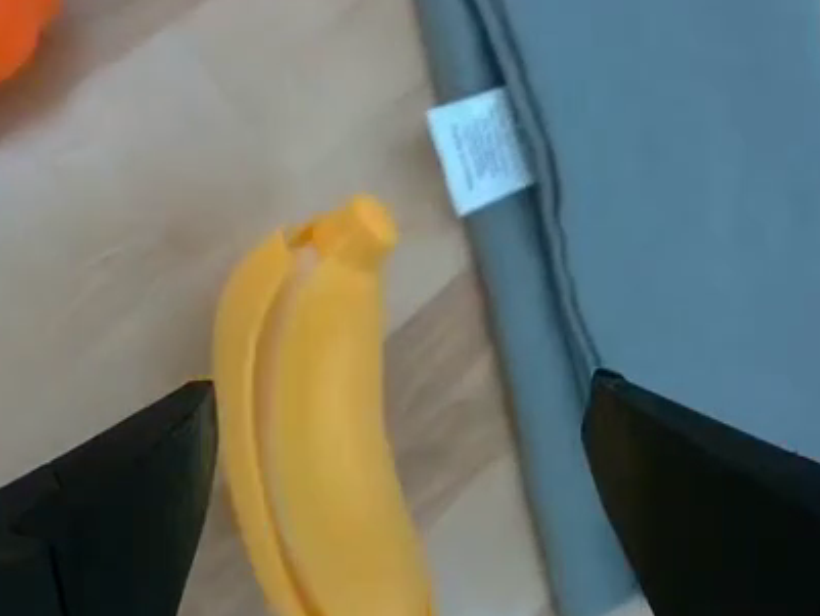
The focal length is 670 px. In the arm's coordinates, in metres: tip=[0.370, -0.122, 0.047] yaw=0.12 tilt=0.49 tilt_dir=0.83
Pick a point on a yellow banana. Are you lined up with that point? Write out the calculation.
Yellow banana: at (320, 451)
Where the gripper would land: (356, 389)
Error right in the picture ≈ -0.007 m
Error up in the picture ≈ -0.011 m
Picture right, in the arm's axes = (cos(yaw), sin(yaw)) = (cos(0.12), sin(0.12)) = (0.993, 0.120)
Picture up, in the arm's axes = (-sin(yaw), cos(yaw)) = (-0.120, 0.993)
Move = error right × picture right + error up × picture up = -0.007 × (0.993, 0.120) + (-0.011) × (-0.120, 0.993) = (-0.006, -0.012) m
Goal = tip + move = (0.370, -0.122) + (-0.006, -0.012) = (0.364, -0.134) m
Distance to move = √((-0.006)² + (-0.012)²) = 0.013 m
Lined up (within 0.02 m)? 0.013 < 0.02, so yes
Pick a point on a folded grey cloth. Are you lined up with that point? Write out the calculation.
Folded grey cloth: at (657, 224)
Where the gripper would land: (356, 389)
Error right in the picture ≈ 0.096 m
Error up in the picture ≈ 0.035 m
Picture right, in the arm's axes = (cos(yaw), sin(yaw)) = (cos(0.12), sin(0.12)) = (0.993, 0.120)
Picture up, in the arm's axes = (-sin(yaw), cos(yaw)) = (-0.120, 0.993)
Move = error right × picture right + error up × picture up = 0.096 × (0.993, 0.120) + 0.035 × (-0.120, 0.993) = (0.091, 0.046) m
Goal = tip + move = (0.370, -0.122) + (0.091, 0.046) = (0.461, -0.076) m
Distance to move = √(0.091² + 0.046²) = 0.102 m
Lined up (within 0.02 m)? 0.102 ≥ 0.02, so no
